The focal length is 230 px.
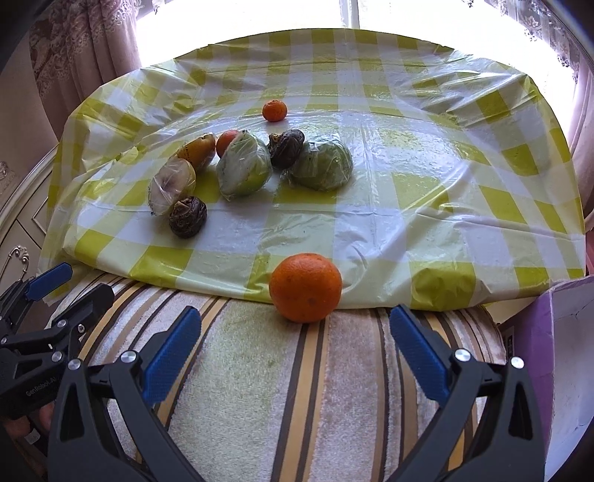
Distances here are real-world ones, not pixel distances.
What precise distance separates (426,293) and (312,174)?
13.4 cm

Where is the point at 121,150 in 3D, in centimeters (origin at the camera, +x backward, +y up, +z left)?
(-35.5, 20.2, 37.6)

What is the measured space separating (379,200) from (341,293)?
0.339 ft

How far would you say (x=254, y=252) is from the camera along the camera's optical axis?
6.69 inches

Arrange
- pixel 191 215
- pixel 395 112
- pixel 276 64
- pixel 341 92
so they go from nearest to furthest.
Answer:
pixel 191 215
pixel 395 112
pixel 341 92
pixel 276 64

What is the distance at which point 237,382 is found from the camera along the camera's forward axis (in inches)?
4.10

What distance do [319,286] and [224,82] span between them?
1.893 ft

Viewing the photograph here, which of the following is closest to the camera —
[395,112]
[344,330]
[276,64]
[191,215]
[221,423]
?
[221,423]

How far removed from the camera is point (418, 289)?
137 millimetres

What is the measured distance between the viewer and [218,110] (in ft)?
1.355

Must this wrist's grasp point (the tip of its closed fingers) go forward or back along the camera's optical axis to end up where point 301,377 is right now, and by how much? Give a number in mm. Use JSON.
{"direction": "back", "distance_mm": 25}

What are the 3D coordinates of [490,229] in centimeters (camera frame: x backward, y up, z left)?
(-15.7, 1.4, -18.2)

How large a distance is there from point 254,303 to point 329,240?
71mm

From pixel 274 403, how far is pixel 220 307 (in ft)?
0.238

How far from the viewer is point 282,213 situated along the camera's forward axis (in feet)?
0.629

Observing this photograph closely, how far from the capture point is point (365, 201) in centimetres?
19.0

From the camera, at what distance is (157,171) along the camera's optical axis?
0.277 metres

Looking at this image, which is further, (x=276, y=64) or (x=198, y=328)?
(x=276, y=64)

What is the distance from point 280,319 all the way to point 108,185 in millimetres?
362

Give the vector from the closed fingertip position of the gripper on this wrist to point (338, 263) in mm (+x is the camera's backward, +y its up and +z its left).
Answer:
(-27, 23, -28)

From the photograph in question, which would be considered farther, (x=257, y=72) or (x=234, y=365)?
(x=257, y=72)

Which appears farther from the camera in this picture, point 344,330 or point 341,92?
point 341,92

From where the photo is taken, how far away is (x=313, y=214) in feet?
0.613

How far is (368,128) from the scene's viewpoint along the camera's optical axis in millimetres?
280

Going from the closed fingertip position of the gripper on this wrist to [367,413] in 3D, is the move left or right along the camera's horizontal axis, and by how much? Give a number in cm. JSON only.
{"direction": "right", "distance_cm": 3.3}

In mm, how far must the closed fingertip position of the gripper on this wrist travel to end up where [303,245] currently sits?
53

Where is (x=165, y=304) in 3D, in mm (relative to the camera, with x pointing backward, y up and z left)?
(-141, -44, 94)
